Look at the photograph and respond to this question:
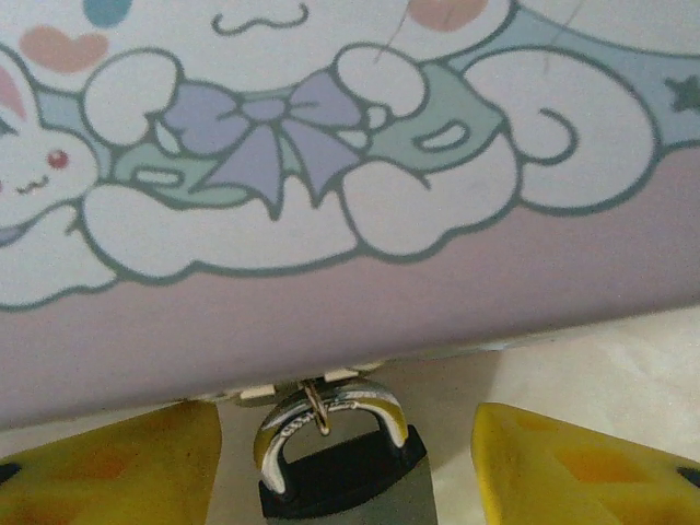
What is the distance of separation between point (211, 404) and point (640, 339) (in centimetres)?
11.1

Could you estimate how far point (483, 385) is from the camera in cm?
11.0

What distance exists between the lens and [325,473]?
3.60 inches

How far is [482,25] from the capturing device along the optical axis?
0.168ft

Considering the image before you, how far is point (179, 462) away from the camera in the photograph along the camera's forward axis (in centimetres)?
7.3

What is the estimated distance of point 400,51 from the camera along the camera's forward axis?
5.1cm

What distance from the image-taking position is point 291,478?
9.1cm

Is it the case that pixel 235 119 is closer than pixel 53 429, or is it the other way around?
pixel 235 119

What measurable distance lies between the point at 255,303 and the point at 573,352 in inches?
3.91

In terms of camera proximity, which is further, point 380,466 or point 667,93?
point 380,466

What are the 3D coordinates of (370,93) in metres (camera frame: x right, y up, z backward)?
(0.003, 0.020, -0.050)

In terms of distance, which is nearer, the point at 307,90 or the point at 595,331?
the point at 307,90

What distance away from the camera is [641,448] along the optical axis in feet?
0.23

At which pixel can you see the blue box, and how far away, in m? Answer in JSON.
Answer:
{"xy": [329, 164], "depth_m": 0.048}

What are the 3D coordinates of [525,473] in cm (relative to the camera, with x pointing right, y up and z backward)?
(3.0, -3.4, -6.9)

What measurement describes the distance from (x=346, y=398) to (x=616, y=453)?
0.05 metres

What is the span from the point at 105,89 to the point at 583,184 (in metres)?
0.06

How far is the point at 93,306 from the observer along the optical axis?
47mm
